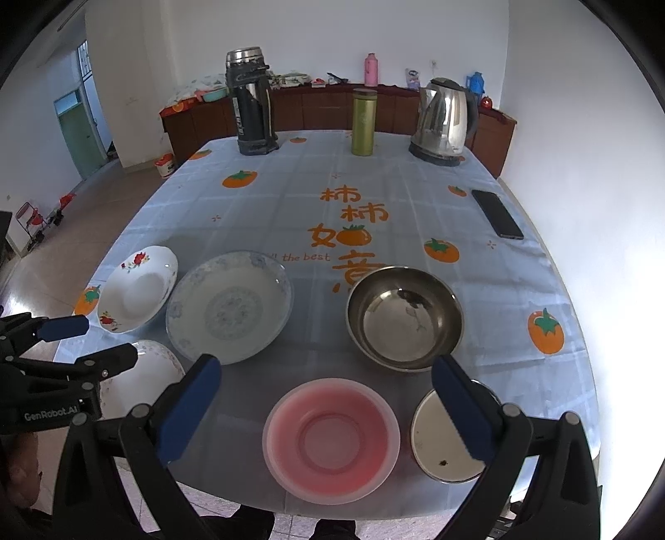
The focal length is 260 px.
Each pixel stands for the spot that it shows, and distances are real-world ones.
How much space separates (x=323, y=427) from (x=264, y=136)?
0.709 m

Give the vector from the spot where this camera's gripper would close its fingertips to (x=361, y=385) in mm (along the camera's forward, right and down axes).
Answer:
(88, 32, 55)

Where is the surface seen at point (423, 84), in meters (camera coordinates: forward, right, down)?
(1.808, 0.976, -1.989)

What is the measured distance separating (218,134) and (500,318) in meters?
2.783

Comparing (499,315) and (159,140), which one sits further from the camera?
(159,140)

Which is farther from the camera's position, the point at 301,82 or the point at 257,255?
the point at 301,82

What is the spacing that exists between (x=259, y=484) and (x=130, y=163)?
4.471 metres

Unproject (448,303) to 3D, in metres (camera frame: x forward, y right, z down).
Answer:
(0.263, 0.139, 0.021)

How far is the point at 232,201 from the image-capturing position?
504mm

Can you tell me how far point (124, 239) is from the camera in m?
0.461

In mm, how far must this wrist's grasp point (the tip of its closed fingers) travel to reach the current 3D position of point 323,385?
106

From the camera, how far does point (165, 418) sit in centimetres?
6.4

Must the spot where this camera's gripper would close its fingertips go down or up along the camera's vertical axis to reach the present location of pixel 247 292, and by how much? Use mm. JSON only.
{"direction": "up", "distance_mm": 25}

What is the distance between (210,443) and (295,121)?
2.489 m

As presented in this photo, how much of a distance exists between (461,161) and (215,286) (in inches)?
29.44

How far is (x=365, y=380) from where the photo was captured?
0.885ft

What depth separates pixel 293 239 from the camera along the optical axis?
41.6cm

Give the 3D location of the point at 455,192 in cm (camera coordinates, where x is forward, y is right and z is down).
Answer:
(51.0, 30.4, -21.4)

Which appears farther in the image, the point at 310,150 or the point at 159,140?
the point at 159,140

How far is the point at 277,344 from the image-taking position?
30.2 cm

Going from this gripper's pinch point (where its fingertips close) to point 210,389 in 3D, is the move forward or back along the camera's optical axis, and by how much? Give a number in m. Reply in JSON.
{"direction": "back", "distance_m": 0.030}

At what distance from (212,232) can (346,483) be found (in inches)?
17.61

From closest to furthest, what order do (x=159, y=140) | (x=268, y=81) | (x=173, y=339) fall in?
1. (x=173, y=339)
2. (x=268, y=81)
3. (x=159, y=140)

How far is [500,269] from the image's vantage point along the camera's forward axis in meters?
0.363

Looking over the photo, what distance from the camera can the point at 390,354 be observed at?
25.9 centimetres

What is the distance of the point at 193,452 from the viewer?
214 mm

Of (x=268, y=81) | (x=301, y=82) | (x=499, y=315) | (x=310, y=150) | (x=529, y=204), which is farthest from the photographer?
(x=301, y=82)
